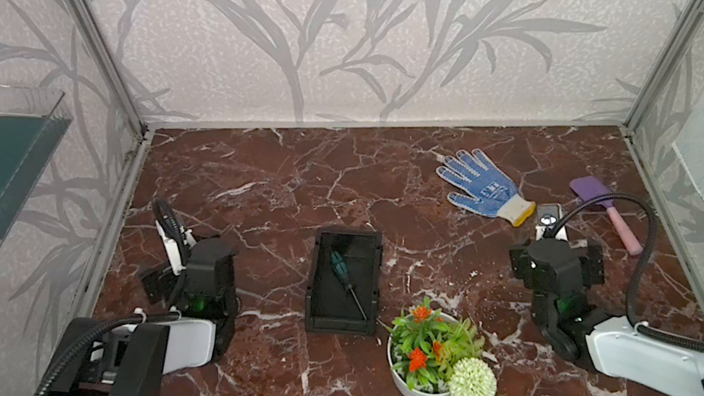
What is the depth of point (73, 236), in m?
1.022
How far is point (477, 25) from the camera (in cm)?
108.4
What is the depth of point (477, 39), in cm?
110.6
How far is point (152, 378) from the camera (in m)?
0.473
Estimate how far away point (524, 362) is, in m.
0.885
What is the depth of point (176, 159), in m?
1.170
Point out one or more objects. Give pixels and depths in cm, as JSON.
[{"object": "green handled screwdriver", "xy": [337, 261], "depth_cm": 97.8}, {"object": "black plastic bin", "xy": [343, 292], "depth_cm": 96.0}, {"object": "blue dotted work glove", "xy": [489, 194], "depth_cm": 110.7}, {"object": "potted artificial flower plant", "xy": [438, 356], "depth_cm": 70.0}]
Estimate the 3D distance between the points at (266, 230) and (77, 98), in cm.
45.9
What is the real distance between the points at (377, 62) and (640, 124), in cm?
65.3
